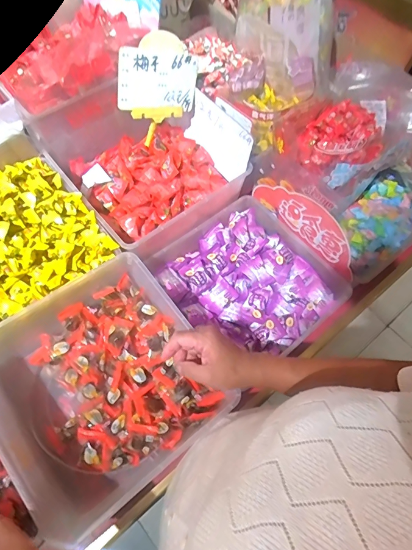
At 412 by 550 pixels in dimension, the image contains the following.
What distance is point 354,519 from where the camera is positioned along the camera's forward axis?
0.216 m

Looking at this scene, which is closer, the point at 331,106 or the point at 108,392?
the point at 108,392

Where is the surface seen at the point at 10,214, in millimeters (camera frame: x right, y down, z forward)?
(-298, -92, 545)

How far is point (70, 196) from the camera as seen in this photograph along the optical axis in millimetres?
616

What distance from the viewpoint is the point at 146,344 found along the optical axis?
0.593 m

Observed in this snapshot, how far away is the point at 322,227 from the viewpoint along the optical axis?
0.624 meters

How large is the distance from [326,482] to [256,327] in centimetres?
42.6

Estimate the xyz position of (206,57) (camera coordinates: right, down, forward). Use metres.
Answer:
(0.001, -0.441, 0.722)

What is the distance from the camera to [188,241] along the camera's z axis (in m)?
0.722

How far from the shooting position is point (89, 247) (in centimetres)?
59.4

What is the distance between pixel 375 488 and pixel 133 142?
72.6 cm

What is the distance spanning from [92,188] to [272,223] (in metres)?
0.370

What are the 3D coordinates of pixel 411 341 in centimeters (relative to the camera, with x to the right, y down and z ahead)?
(85.8, 27.6, 148.9)

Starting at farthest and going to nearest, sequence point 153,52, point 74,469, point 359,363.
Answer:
point 153,52, point 74,469, point 359,363

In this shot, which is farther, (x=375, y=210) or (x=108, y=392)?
(x=375, y=210)

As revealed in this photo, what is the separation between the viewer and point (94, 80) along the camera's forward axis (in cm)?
66.3

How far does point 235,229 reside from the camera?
0.740 m

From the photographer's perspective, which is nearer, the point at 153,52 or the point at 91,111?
the point at 153,52

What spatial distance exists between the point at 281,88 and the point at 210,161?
0.660 ft

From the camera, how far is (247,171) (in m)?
0.689

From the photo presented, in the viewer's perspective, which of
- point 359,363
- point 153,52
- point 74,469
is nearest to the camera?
point 359,363

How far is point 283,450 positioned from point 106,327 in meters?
0.421

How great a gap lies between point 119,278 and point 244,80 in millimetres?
463
